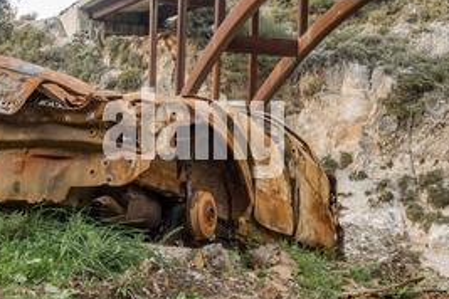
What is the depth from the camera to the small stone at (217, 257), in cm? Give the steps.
Opposite edges: (203, 257), (231, 257)
Actual span across the line of sight ≈ 18.8 cm
Span in the image = 231 - 203 = 28 px
Focal length ≈ 760 px
Distance = focal length · actual span / span in the image = 760 · 18.8 / 28 = 510.3 cm
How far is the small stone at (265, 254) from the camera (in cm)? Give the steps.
Opposite edges: (247, 256), (279, 256)
Actual span across the line of sight ≈ 24.7 cm
Span in the image = 279 - 247 = 32 px
Distance = focal length · actual span / span in the image = 760 · 24.7 / 32 = 586.6 cm
